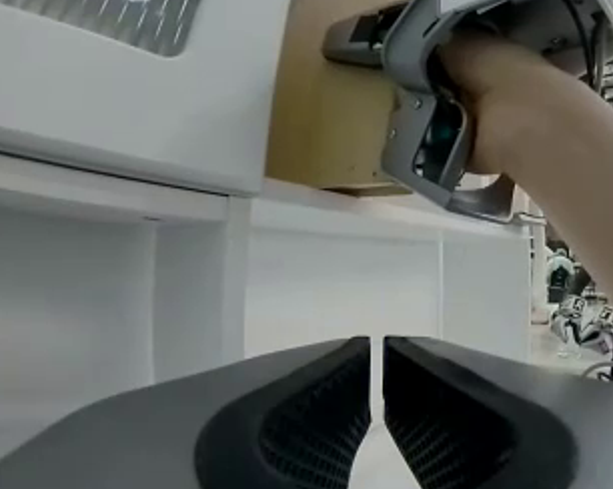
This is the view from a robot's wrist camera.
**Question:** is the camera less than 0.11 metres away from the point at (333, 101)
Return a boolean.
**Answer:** False

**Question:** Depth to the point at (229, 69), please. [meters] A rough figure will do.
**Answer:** ~0.16 metres

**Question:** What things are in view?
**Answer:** A white cabinet-like unit with open compartments, a tan box-like object, a grey handheld device, a person's arm and black gripper fingers.

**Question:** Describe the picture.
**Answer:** A gripper's black fingers point toward white open compartments while a person's hand holds a grey device near a tan box-like object above.

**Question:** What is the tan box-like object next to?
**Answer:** The white panel on its left

